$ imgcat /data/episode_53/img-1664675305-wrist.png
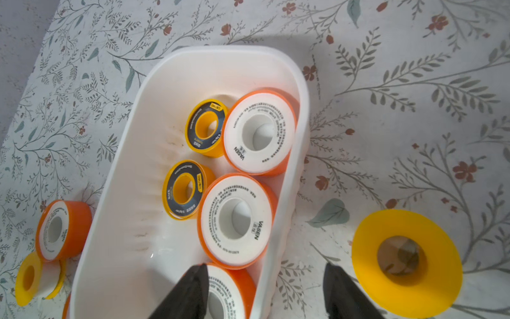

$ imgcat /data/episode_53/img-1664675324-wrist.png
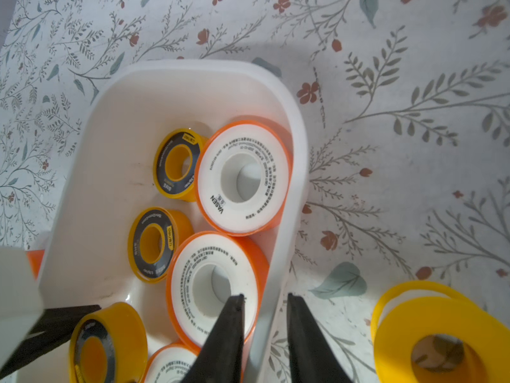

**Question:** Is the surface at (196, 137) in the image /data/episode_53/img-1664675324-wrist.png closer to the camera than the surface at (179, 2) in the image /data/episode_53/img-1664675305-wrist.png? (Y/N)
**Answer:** Y

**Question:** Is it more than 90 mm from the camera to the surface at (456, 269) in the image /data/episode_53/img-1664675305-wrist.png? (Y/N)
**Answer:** Y

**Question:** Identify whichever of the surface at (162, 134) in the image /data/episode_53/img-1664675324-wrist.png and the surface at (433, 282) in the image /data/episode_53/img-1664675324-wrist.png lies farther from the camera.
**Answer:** the surface at (162, 134) in the image /data/episode_53/img-1664675324-wrist.png

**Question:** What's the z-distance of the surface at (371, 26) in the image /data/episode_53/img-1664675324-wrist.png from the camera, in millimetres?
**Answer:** 145 mm

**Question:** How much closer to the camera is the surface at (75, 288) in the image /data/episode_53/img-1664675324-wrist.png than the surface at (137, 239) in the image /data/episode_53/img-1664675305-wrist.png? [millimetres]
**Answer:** 58 mm

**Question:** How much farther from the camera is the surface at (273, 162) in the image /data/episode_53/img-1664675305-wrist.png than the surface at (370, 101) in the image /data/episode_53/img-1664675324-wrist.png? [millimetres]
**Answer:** 37 mm

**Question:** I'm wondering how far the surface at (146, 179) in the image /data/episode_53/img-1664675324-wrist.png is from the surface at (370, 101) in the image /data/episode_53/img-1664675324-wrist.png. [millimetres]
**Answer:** 190 mm

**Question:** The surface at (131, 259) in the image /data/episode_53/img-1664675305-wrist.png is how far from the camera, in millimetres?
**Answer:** 222 mm

